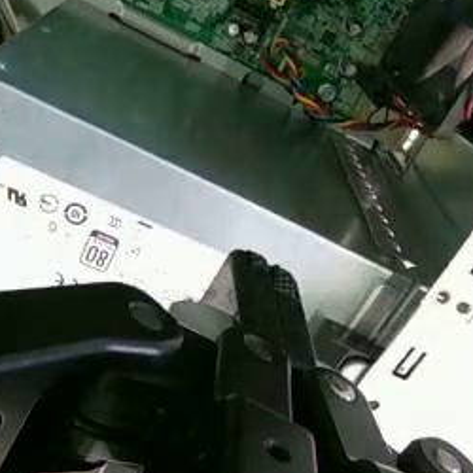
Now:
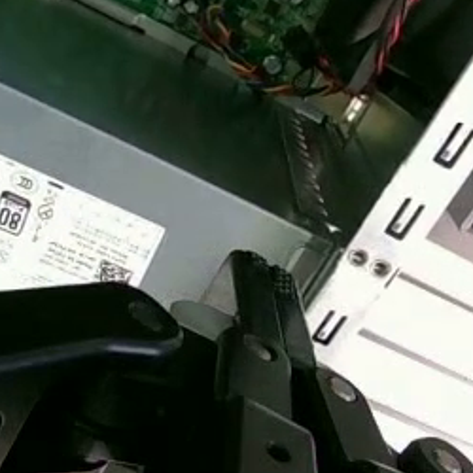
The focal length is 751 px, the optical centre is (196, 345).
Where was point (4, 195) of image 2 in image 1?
[93, 234]
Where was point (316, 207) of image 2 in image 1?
[389, 242]
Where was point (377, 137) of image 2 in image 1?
[436, 167]
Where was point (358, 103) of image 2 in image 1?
[415, 132]
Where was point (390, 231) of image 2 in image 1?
out of view
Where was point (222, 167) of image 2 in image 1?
[300, 204]
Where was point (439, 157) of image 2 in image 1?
out of view
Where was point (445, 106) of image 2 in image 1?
out of view
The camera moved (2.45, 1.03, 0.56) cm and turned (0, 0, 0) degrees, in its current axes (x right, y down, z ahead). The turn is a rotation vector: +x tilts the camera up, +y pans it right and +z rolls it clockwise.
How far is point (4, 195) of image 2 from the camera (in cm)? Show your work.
Match in image 1: (93, 234)
Lens distortion: small
With the camera's turn undone = (93, 234) rotated by (0, 0, 0) degrees = (93, 234)
Shift in x = 93 - 4 = 89 px
Pixels from centre = 93 - 196 = -103 px
Depth = (focal length × move right - pixels from centre × move ahead) / shift = (751 × 2.45 - (-103) × 0.56) / 89 = (1839.95 - (-57.68)) / 89 = 1897.63 / 89 = 21.3 cm
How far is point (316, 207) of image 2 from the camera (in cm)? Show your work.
Match in image 1: (389, 242)
Lens distortion: small
With the camera's turn undone = (389, 242) rotated by (0, 0, 0) degrees = (389, 242)
Shift in x = 389 - 316 = 73 px
Pixels from centre = 389 - 196 = 193 px
Depth = (focal length × move right - pixels from centre × move ahead) / shift = (751 × 2.45 - 193 × 0.56) / 73 = (1839.95 - 108.08) / 73 = 1731.87 / 73 = 23.7 cm
